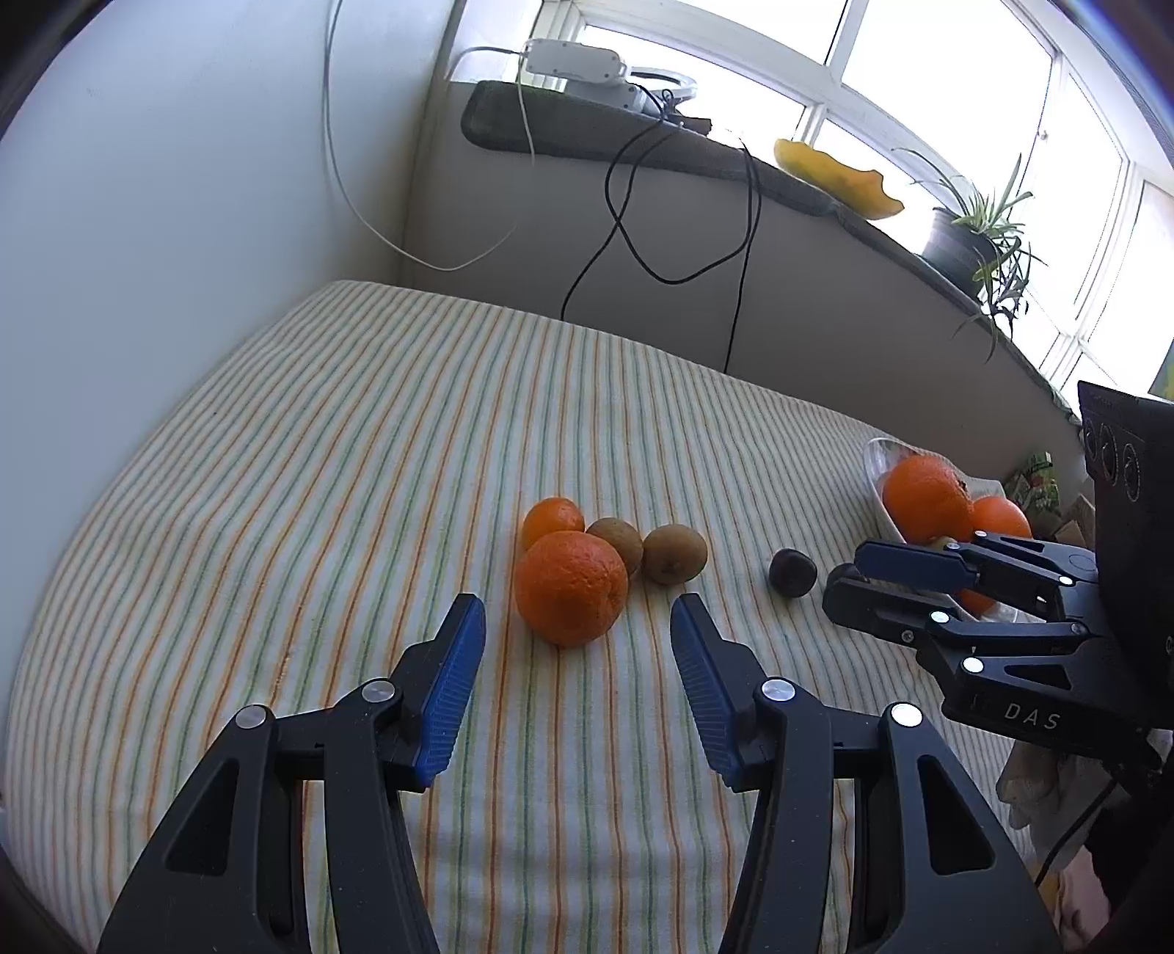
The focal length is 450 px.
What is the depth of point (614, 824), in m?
0.11
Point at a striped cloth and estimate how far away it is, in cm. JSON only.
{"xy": [356, 468], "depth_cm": 18.2}
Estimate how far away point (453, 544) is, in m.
0.17
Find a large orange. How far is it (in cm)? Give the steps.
Position in the image: (572, 577)
Endpoints: (530, 626), (611, 545)
Apparent size = √((611 − 530)² + (626 − 545)²) = 115 px
Physical size ≈ 3.8 cm
Distance = focal length × physical size ÷ apparent size = 450 × 3.8 ÷ 115 = 14.9 cm
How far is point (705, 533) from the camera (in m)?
0.21
